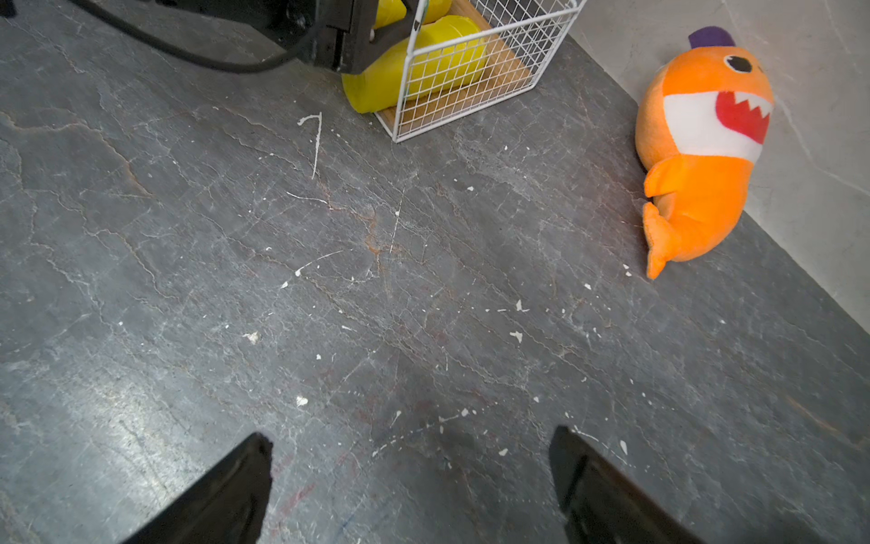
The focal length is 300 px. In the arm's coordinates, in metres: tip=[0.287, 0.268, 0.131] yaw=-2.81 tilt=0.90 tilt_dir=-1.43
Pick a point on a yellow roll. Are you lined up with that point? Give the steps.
Yellow roll: pixel (451, 66)
Going straight down, the gripper lands at: (378, 430)
Error right in the image ≈ 0.040 m
Error up in the image ≈ 0.264 m
Image right, in the arm's axes = (cos(yaw), sin(yaw)) = (cos(-2.81), sin(-2.81)) = (-0.946, -0.326)
Image up, in the arm's axes = (-sin(yaw), cos(yaw)) = (0.326, -0.946)
Move = error right × image right + error up × image up = 0.040 × (-0.946, -0.326) + 0.264 × (0.326, -0.946) = (0.048, -0.263) m
Goal = tip + move = (0.287, 0.268) + (0.048, -0.263) = (0.335, 0.005) m
Distance to move = √(0.048² + (-0.263)²) = 0.267 m
Lined up (within 0.02 m)? 0.267 ≥ 0.02, so no
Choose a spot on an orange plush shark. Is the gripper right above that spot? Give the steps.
Orange plush shark: pixel (708, 100)
Going straight down, the gripper lands at: (378, 430)
Error right in the image ≈ 0.274 m
Error up in the image ≈ 0.253 m
Image right, in the arm's axes = (cos(yaw), sin(yaw)) = (cos(-2.81), sin(-2.81)) = (-0.946, -0.326)
Image up, in the arm's axes = (-sin(yaw), cos(yaw)) = (0.326, -0.946)
Move = error right × image right + error up × image up = 0.274 × (-0.946, -0.326) + 0.253 × (0.326, -0.946) = (-0.177, -0.329) m
Goal = tip + move = (0.287, 0.268) + (-0.177, -0.329) = (0.110, -0.061) m
Distance to move = √((-0.177)² + (-0.329)²) = 0.374 m
Lined up (within 0.02 m)? 0.374 ≥ 0.02, so no
